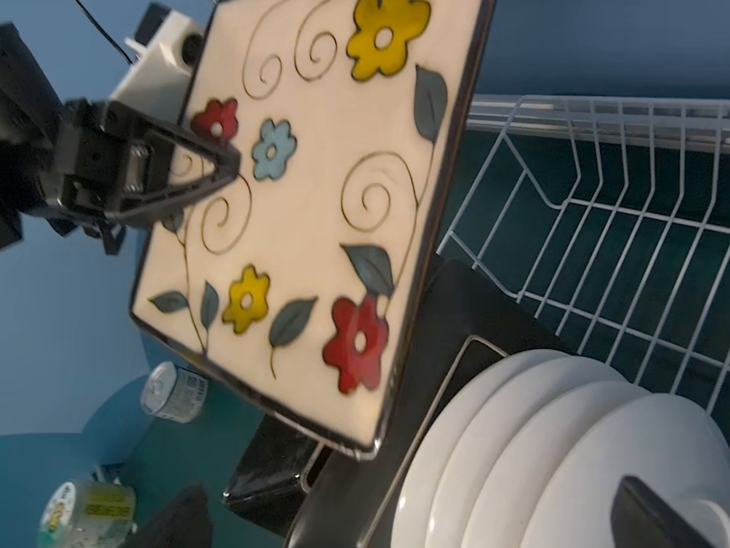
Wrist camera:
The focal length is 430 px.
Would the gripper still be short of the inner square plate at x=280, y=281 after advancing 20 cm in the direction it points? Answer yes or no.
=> No
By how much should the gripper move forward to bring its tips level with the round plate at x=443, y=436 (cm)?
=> 11.9 cm
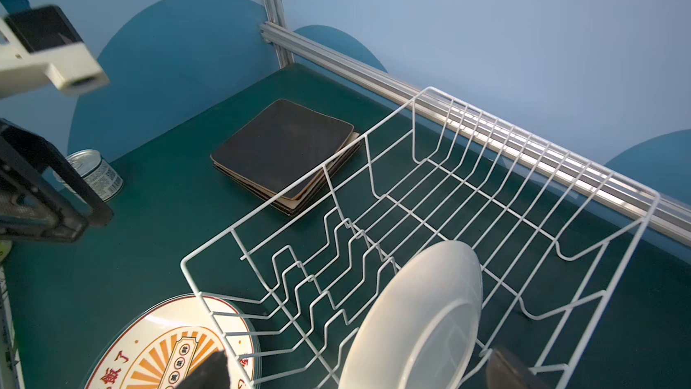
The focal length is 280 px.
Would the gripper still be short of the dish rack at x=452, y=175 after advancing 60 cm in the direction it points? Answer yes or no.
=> No
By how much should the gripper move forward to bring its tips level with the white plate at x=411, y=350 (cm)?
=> 7.2 cm
